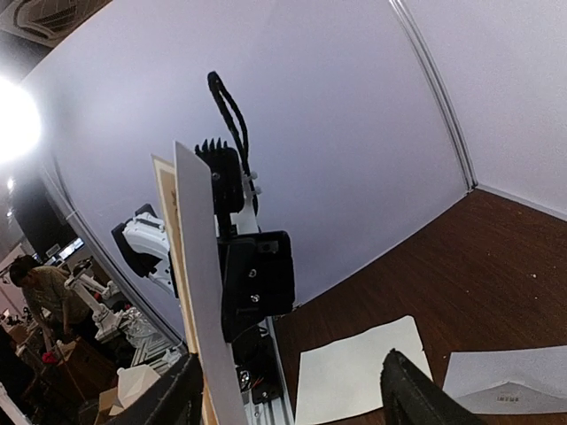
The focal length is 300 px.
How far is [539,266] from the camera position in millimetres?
436

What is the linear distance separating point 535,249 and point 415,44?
1.951ft

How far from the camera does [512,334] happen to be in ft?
1.22

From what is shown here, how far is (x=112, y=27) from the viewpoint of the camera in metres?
0.54

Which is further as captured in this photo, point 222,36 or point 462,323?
point 222,36

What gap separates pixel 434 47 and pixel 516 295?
63.0 cm

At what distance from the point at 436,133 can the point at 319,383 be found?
0.71 meters

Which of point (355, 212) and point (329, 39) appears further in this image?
point (355, 212)

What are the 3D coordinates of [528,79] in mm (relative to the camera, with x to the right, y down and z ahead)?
(488, -266, 431)

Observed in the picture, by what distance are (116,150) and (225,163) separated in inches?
22.07

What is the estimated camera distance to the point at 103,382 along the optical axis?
218.4 cm

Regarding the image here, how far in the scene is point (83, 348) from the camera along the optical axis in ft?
7.35

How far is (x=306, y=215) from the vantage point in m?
0.76

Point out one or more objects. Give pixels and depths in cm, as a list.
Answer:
- table [496, 257]: 52.8 cm
- white sheet [354, 376]: 48.9 cm
- envelope [509, 382]: 29.7 cm

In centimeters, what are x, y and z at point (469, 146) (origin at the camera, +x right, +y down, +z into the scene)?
(52.9, -18.7, 75.5)

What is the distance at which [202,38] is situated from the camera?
594 mm

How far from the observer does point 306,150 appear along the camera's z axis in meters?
0.71

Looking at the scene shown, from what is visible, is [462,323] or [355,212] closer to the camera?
[462,323]
